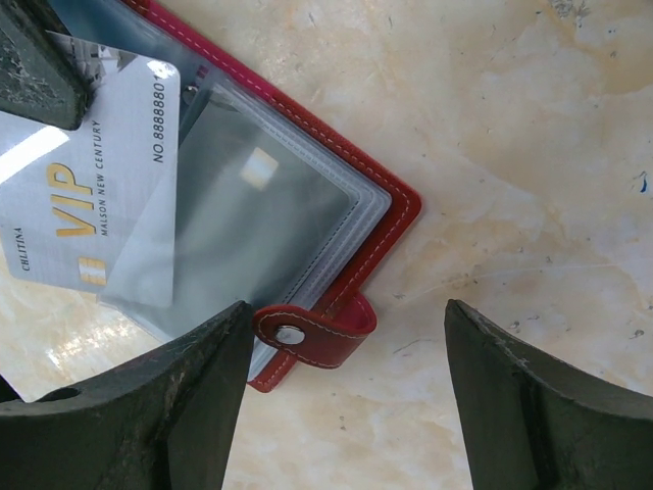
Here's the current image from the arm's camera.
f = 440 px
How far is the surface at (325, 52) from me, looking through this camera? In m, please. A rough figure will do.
0.13 m

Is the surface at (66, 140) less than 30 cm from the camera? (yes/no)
Yes

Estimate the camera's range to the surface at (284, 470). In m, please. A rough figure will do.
0.20 m

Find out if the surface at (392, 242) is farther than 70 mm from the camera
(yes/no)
Yes

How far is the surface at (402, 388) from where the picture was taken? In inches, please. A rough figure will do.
7 in

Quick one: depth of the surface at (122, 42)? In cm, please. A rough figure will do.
13 cm

